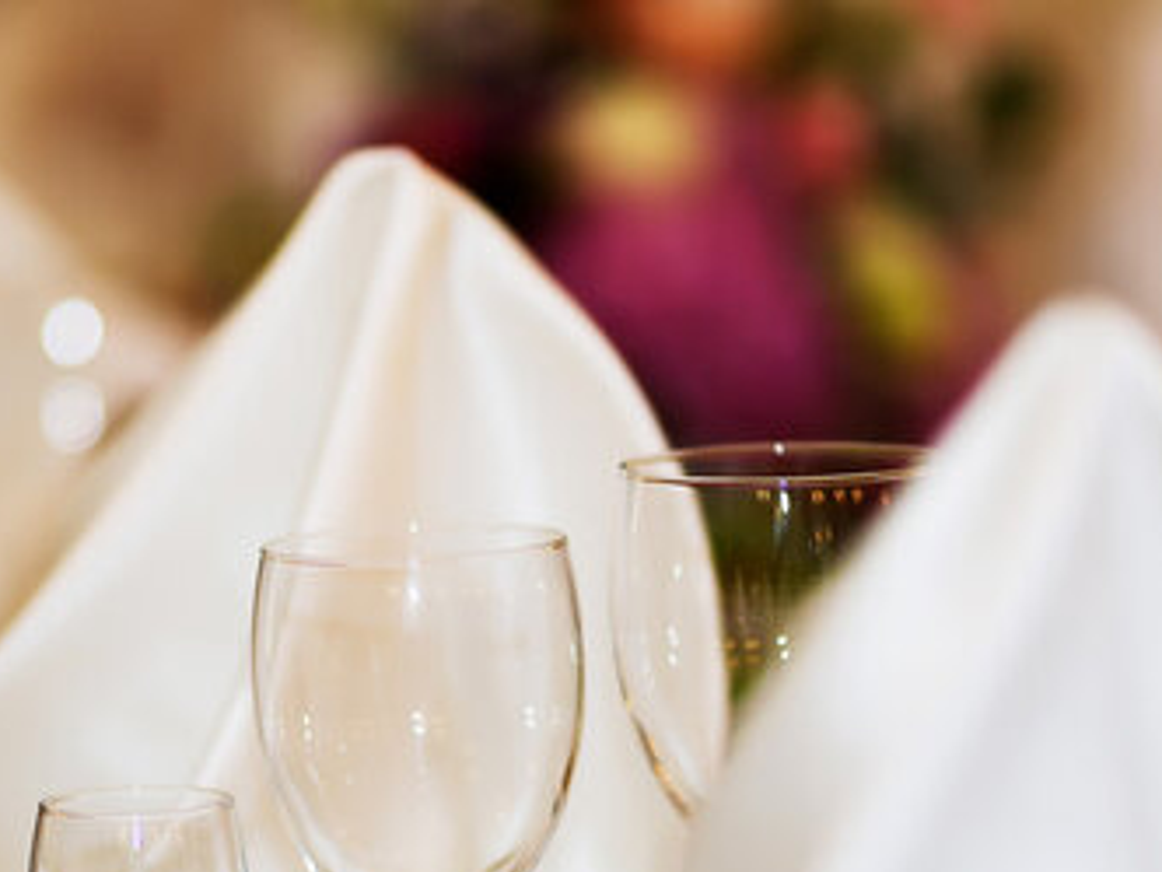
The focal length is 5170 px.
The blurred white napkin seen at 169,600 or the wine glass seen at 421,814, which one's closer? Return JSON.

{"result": "wine glass"}

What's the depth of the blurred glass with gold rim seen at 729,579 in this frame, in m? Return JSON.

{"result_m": 1.26}

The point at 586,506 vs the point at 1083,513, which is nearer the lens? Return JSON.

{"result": "point at 1083,513"}

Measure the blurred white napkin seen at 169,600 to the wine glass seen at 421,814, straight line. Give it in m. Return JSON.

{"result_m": 0.23}

